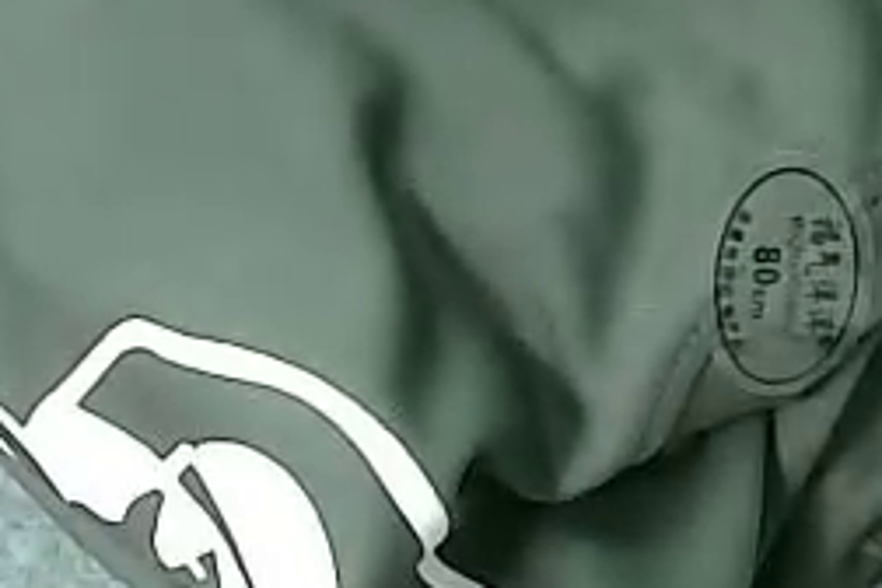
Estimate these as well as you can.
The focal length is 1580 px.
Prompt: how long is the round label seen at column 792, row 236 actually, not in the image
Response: 3.2 cm.

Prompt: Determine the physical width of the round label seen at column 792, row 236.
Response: 2.1 cm.

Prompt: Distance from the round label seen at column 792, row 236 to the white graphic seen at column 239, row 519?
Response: 9.1 cm.

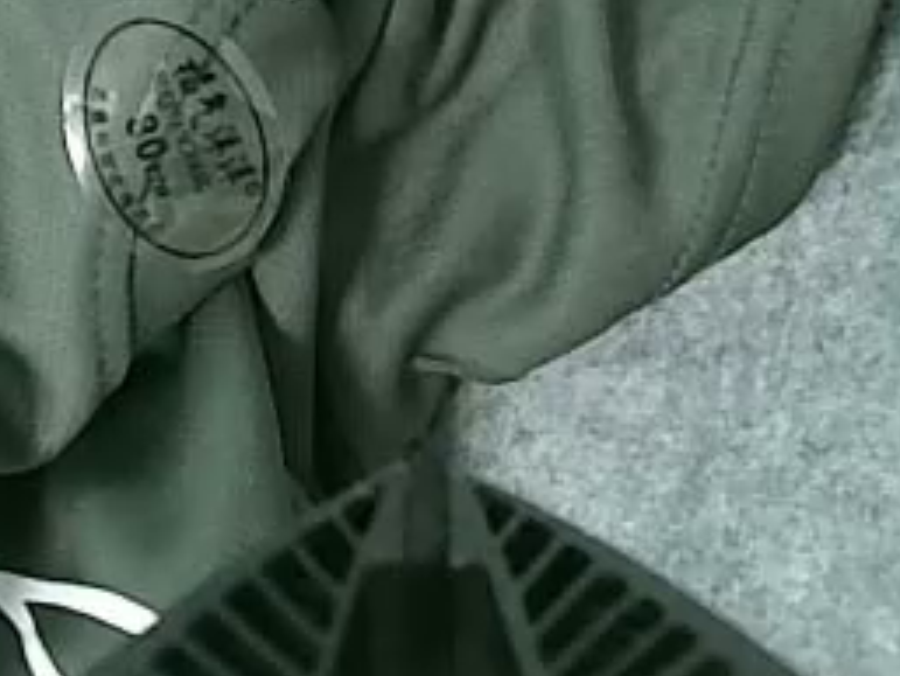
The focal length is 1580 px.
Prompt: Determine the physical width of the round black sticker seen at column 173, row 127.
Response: 3.0 cm.

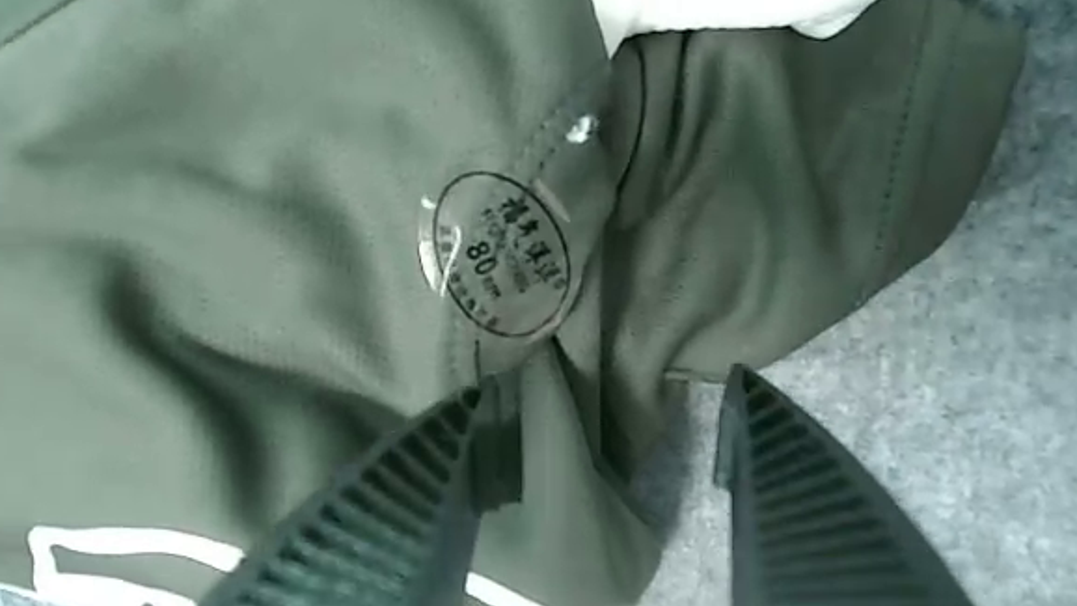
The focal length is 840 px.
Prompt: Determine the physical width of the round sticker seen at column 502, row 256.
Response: 3.0 cm.

